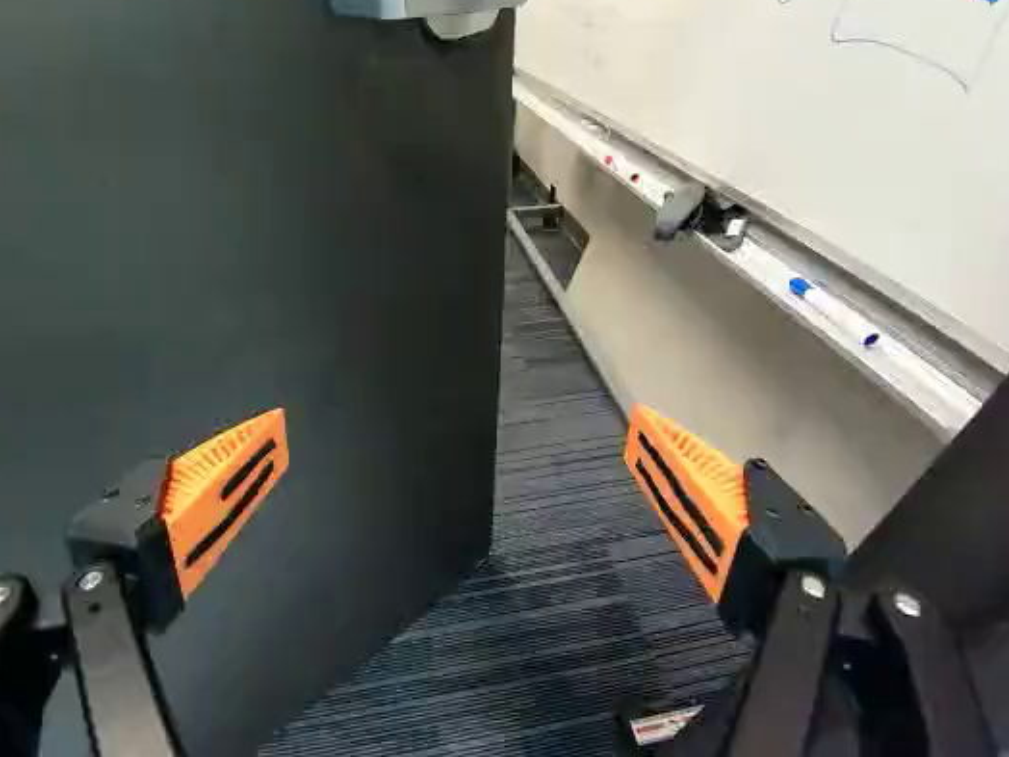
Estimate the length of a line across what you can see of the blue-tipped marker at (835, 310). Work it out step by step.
Actual size ≈ 12.0 cm
Endpoints: (792, 277), (876, 342)
Size in pixels = √((876 − 792)² + (342 − 277)²) = 106 px
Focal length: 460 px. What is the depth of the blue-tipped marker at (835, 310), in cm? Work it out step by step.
Depth = focal length × actual size ÷ size in pixels = 460 × 12.0 ÷ 106 = 52.1 cm
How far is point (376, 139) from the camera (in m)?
0.390
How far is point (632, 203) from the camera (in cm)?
127.9
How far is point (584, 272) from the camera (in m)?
1.596
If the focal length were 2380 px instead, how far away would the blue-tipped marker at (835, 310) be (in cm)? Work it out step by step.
Depth = focal length × actual size ÷ size in pixels = 2380 × 12.0 ÷ 106 = 269.4 cm
